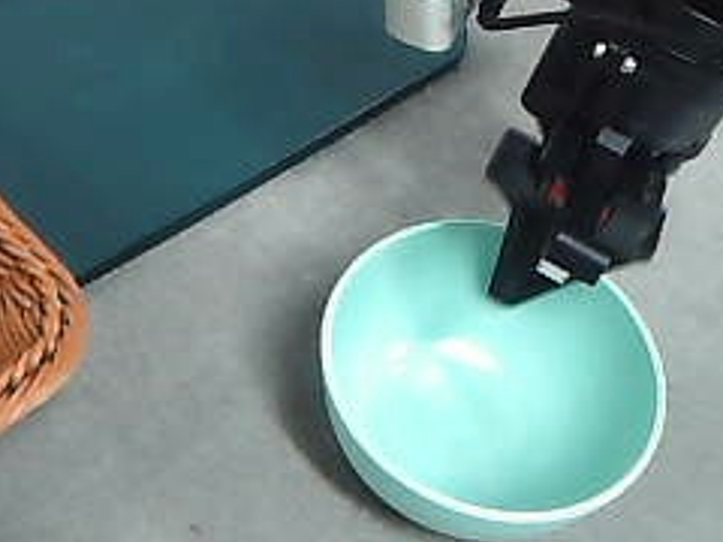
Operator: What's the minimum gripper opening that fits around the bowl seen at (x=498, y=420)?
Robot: My estimate is 120mm.
